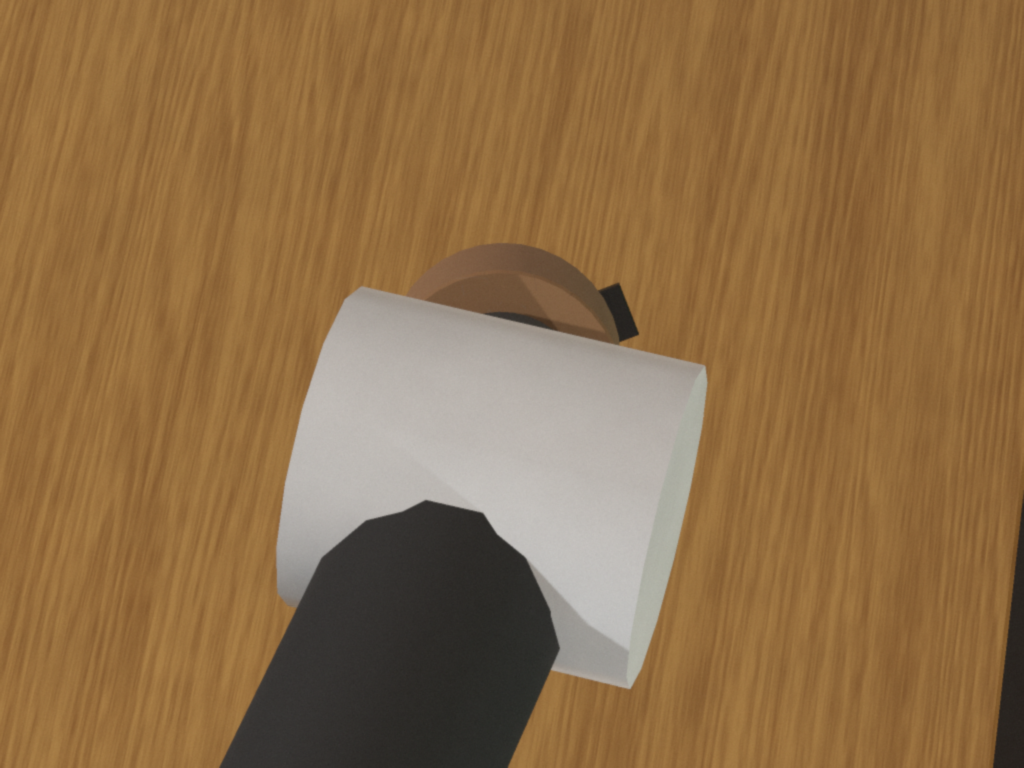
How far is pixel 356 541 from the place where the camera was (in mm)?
1032

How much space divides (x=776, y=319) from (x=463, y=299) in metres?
0.529

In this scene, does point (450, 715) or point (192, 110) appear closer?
point (450, 715)

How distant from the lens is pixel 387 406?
103.6 centimetres

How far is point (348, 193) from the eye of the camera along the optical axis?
1.763m

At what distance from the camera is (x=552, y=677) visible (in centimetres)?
165.0

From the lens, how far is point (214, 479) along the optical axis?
169.7 centimetres

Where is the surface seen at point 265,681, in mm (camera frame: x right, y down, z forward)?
(-68, 82, 1020)

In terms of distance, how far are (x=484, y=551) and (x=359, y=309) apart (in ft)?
0.275

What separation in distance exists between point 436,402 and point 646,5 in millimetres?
798

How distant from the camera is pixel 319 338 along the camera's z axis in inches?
68.05

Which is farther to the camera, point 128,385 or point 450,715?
point 128,385

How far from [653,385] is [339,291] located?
0.707 meters

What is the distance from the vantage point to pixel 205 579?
1.675 metres

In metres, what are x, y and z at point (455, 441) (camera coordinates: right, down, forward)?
(-0.016, 0.016, 1.031)

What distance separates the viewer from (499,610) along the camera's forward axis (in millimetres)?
1020

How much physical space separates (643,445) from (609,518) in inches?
0.90

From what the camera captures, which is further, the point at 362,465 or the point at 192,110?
the point at 192,110

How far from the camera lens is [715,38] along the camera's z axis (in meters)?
1.797

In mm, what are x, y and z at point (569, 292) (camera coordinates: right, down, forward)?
(19, -30, 1218)

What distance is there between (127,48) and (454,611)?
83.7 cm
